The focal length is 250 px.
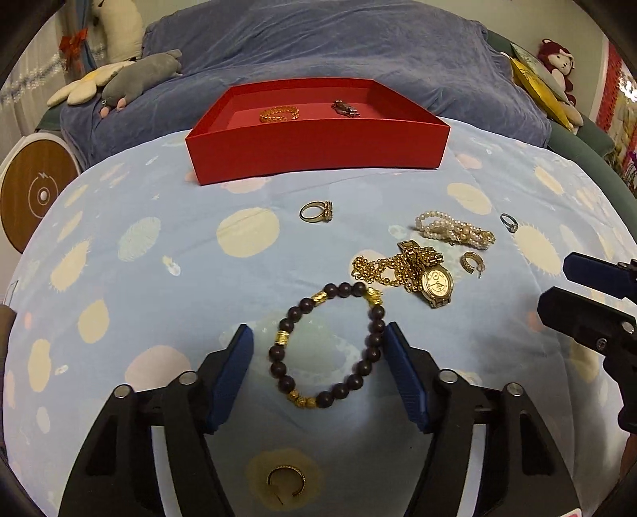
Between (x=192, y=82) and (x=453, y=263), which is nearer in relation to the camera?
(x=453, y=263)

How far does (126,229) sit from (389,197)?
0.768 ft

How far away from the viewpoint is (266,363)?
11.3 cm

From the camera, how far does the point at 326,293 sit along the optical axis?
0.135 m

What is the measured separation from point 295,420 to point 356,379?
0.035 meters

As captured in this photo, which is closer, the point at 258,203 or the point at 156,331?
the point at 156,331

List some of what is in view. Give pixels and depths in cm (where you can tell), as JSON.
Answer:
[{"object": "gold bracelet", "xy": [279, 115]}, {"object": "small watch", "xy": [344, 108], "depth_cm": 31.1}, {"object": "dark bead bracelet", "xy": [286, 370]}, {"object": "red tray", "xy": [319, 155], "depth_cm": 19.9}, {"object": "gold watch", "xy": [436, 284], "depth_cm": 13.2}]

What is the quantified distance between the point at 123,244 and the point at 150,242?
34mm

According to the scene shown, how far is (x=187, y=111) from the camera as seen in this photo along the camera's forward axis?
2.015 feet

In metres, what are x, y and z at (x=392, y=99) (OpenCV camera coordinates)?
(0.102, -0.236, 0.277)

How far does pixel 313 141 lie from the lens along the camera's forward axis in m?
0.186

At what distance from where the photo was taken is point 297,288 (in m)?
0.139

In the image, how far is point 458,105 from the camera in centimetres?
65.6

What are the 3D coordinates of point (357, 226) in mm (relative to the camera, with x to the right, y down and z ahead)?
(26, -29, 169)

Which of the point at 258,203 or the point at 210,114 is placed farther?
the point at 210,114

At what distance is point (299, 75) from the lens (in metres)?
0.610

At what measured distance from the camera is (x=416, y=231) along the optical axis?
168mm

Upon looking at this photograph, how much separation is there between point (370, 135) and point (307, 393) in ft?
0.647
